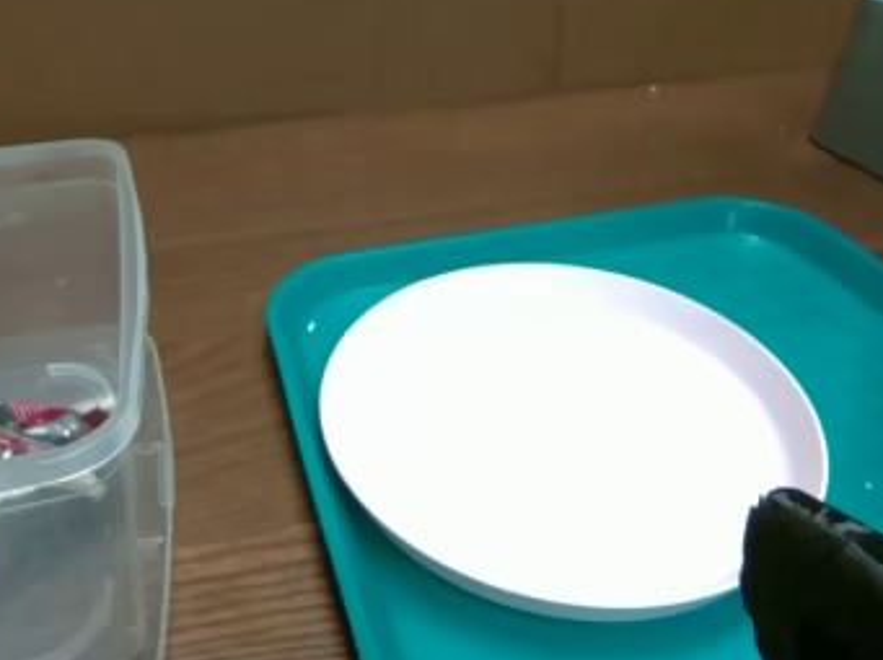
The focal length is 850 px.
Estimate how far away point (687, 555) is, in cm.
28.1
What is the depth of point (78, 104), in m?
0.58
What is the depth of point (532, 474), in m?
0.32
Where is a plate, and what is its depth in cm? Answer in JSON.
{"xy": [565, 420], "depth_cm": 33.9}
